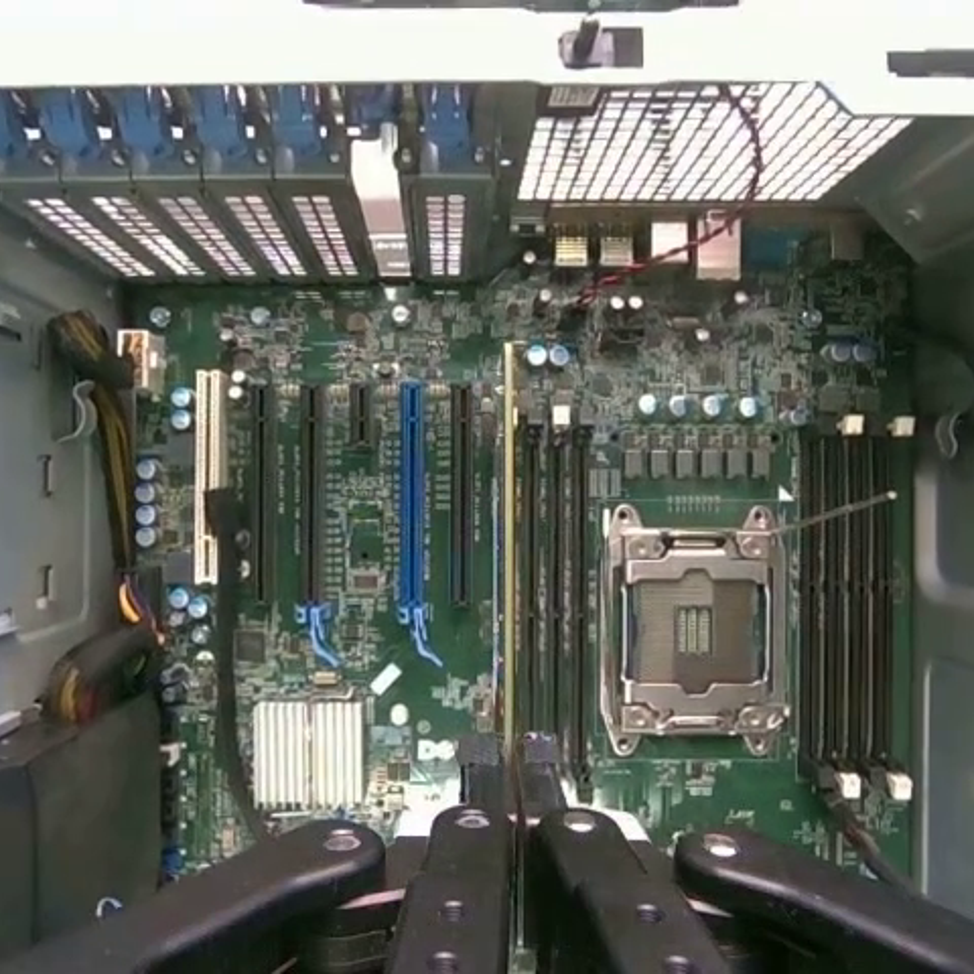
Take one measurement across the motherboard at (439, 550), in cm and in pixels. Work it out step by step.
Real span ≈ 32.1 cm
Edge pixels: (141, 554), (908, 546)
Apparent span = sqrt((908 - 141)^2 + (554 - 546)^2) = 767 px
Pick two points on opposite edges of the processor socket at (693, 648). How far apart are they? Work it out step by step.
Real span ≈ 8.4 cm
Edge pixels: (693, 530), (693, 735)
Apparent span = 735 - 530 = 205 px
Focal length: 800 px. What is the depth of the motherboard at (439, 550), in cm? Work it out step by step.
Depth = focal length * real span / apparent span = 800 * 32.1 / 767 = 33.5 cm
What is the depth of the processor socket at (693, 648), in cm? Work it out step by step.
Depth = focal length * real span / apparent span = 800 * 8.4 / 205 = 32.8 cm
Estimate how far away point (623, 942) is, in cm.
7.6
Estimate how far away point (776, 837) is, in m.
0.331
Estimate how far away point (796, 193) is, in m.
0.289
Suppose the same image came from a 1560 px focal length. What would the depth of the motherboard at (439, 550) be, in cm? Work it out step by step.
Depth = focal length * real span / apparent span = 1560 * 32.1 / 767 = 65.3 cm
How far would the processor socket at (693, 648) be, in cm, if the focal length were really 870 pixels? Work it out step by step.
Depth = focal length * real span / apparent span = 870 * 8.4 / 205 = 35.6 cm
